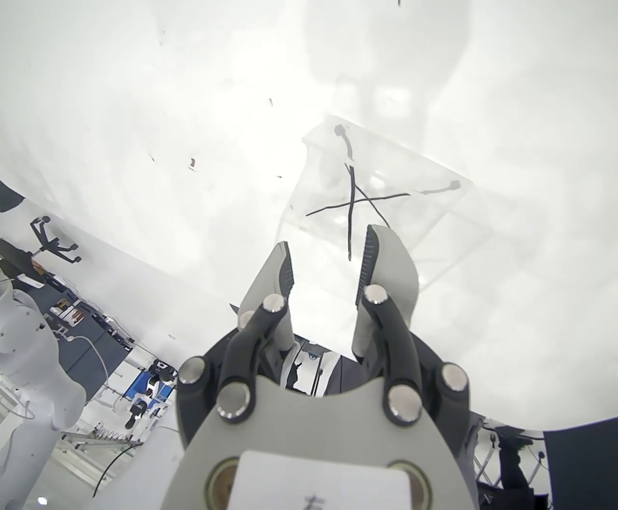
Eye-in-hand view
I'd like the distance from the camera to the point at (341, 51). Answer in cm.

10.7 cm.

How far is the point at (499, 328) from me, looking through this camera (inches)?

7.1 in.

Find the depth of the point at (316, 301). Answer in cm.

24.6 cm.

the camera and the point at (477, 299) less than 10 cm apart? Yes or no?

No.

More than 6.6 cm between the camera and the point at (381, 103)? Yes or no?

Yes.

